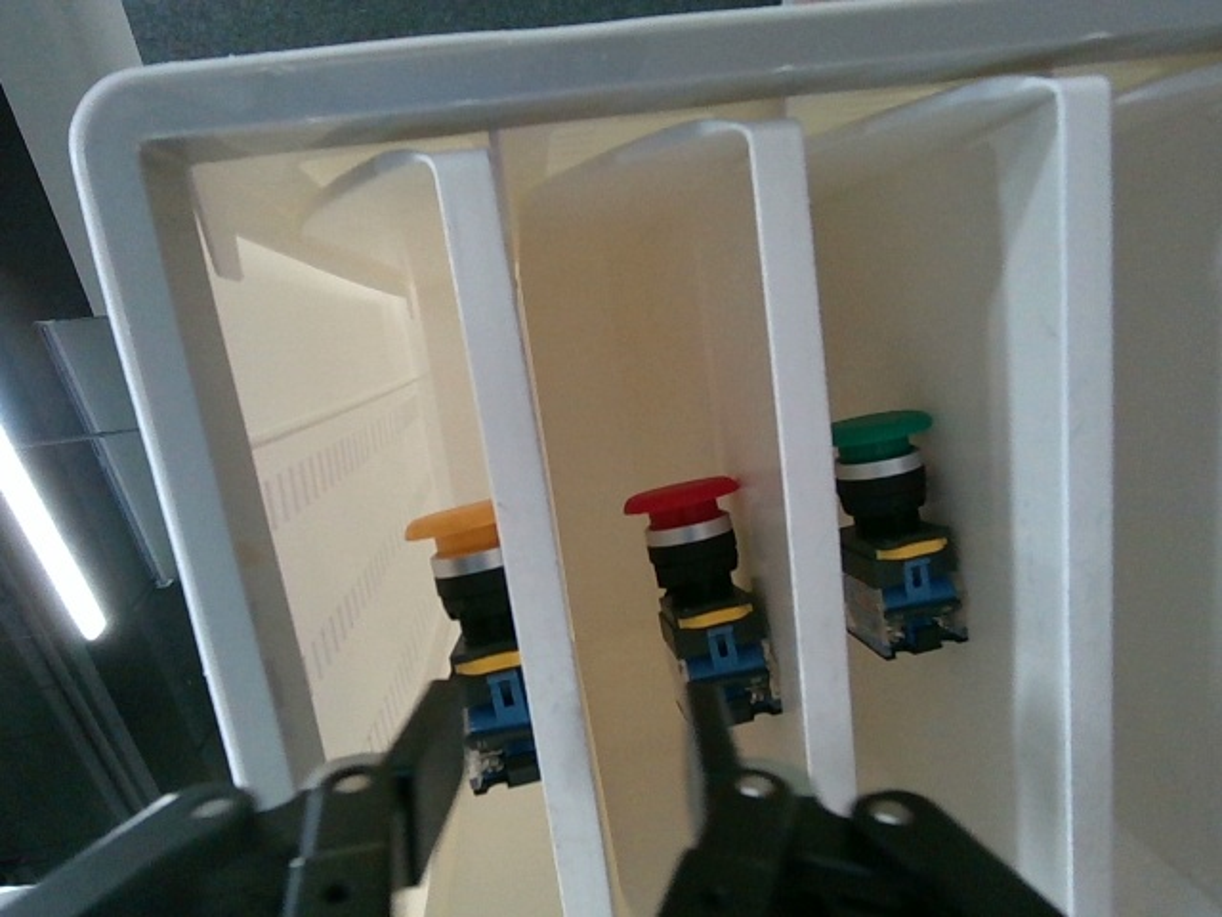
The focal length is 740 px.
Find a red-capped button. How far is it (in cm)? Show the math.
Location: (690, 501)
Endpoints: (630, 515), (725, 495)
Apparent size = √((725 - 630)² + (515 - 495)²) = 97 px
Actual size ≈ 3.2 cm
Depth = focal length · actual size / apparent size = 740 · 3.2 / 97 = 24.4 cm
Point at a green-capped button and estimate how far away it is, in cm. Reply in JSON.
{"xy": [871, 438], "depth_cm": 24.0}
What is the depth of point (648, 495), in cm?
24.1
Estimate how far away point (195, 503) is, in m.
0.15
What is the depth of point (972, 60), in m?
0.16
